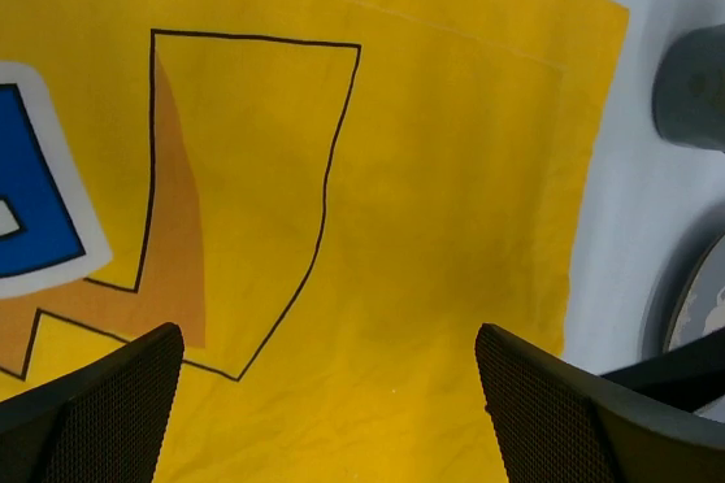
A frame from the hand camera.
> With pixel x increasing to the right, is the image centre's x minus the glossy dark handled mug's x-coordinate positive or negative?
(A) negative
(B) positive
A
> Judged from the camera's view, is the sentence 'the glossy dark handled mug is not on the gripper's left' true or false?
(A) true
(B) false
A
